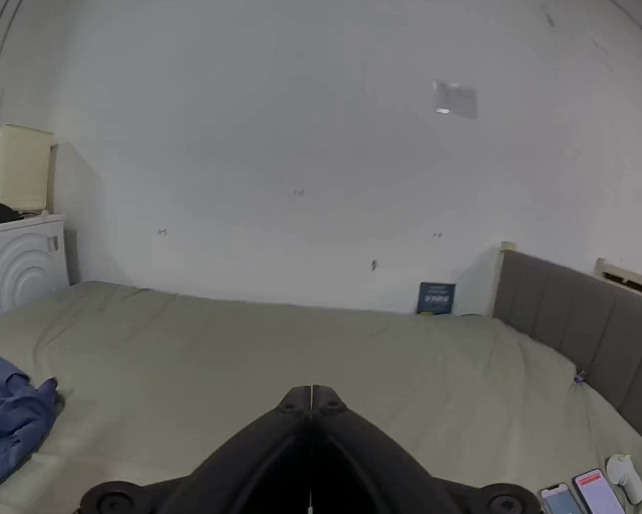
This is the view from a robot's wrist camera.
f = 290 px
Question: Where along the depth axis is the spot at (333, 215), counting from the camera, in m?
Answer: 1.183

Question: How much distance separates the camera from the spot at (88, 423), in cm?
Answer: 35.6

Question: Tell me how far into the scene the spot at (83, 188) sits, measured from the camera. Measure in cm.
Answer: 117.4

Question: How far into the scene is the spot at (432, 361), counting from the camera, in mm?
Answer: 742

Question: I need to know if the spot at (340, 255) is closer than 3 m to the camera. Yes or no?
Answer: yes

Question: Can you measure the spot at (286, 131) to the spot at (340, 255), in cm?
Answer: 57.6

